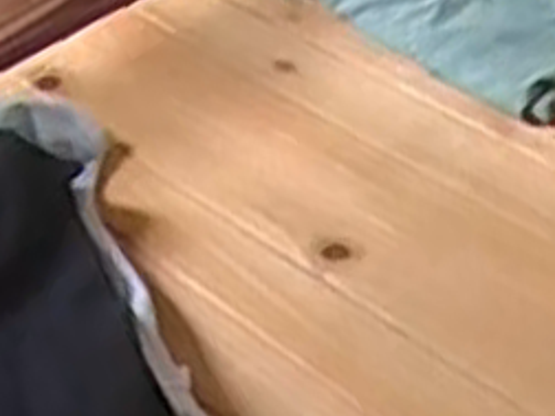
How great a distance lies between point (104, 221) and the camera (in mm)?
839

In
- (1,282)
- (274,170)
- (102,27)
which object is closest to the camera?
(1,282)

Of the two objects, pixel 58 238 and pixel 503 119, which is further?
pixel 503 119

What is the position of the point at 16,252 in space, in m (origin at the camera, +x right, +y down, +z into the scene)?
(-0.126, 0.021, 0.745)

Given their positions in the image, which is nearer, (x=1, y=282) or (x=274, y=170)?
(x=1, y=282)

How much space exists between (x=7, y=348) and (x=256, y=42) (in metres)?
0.342

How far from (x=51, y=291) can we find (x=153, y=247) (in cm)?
10.5

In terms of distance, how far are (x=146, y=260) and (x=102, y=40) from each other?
9.05 inches

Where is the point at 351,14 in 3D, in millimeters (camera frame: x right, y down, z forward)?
(46, -122, 959)

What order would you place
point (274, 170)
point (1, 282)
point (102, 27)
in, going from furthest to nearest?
point (102, 27) > point (274, 170) > point (1, 282)

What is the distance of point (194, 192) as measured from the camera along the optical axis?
84.6cm

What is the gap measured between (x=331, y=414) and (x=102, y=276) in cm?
13.4

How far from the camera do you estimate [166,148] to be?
2.885ft

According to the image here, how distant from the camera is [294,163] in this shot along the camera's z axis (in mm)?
856

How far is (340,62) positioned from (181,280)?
21.2cm

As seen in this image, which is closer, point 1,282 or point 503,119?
point 1,282

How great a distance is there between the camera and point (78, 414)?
0.650 meters

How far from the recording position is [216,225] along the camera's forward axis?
2.706 ft

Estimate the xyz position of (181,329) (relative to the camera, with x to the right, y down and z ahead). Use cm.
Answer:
(-4.7, 5.9, 74.7)

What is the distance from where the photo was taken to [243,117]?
899 millimetres

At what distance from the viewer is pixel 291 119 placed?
890 millimetres

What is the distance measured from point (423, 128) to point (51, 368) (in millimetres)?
291

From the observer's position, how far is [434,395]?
70.7 centimetres
